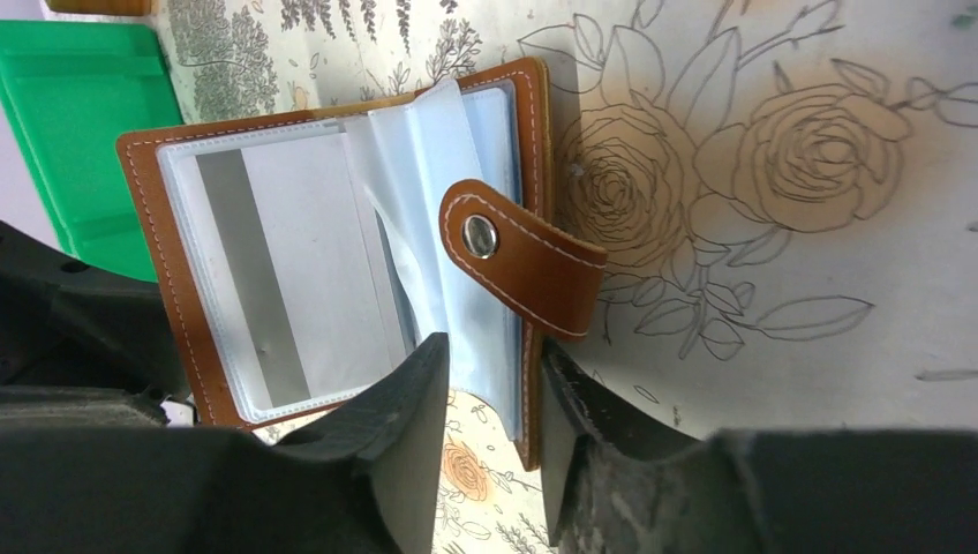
**Question:** How far is the brown leather-like folding card holder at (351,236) displaced sideways from the gripper fingers?
a. right: 0.05 metres
b. left: 0.05 metres
**Answer:** b. left: 0.05 metres

**Question:** Hey, is the green plastic tray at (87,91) within 0.2 metres of your fingertips right now?
a. No
b. Yes
**Answer:** a. No

**Question:** How far must the end effector move forward until its tips are level with the brown leather-like folding card holder?
a. 0.02 metres
b. 0.03 metres
c. 0.01 metres
**Answer:** b. 0.03 metres

